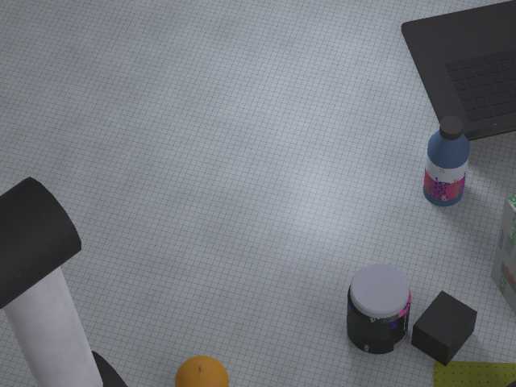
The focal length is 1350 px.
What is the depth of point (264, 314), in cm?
172.6
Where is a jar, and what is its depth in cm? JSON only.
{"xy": [378, 309], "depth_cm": 160.7}
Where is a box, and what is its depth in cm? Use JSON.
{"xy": [443, 328], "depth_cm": 164.7}
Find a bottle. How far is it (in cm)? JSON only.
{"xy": [446, 163], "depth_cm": 173.8}
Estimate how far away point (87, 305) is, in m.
1.743
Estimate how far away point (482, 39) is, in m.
1.973
